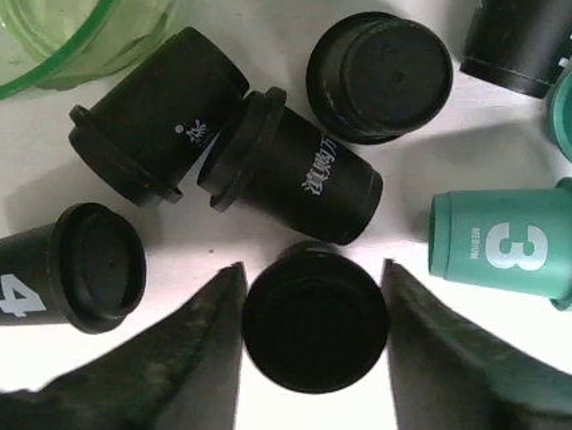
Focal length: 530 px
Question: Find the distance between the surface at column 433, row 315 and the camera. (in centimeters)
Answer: About 10.3 centimeters.

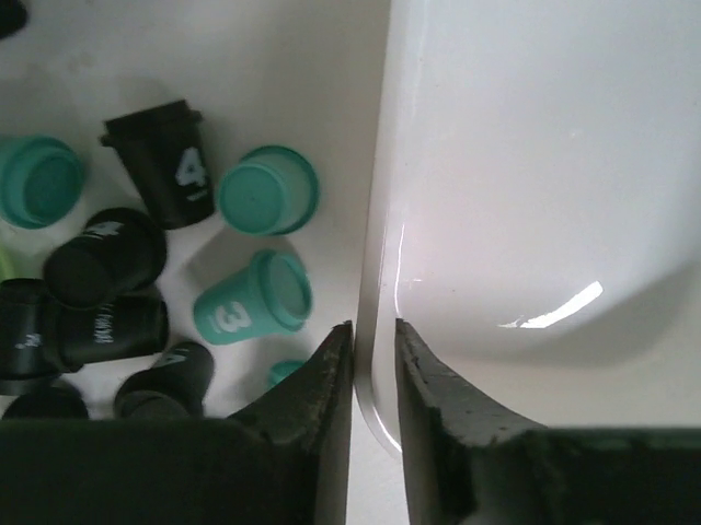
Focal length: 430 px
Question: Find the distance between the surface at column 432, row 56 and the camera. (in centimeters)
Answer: About 15.4 centimeters.

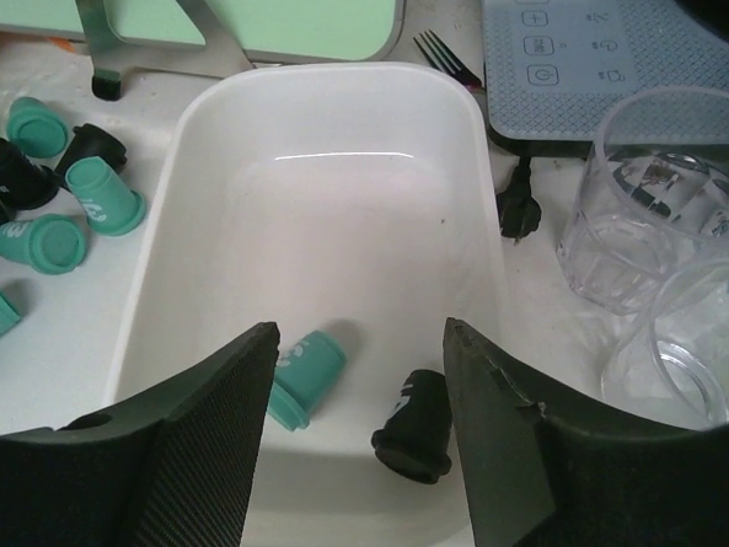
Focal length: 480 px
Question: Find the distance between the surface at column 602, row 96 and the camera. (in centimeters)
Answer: About 27.0 centimeters.

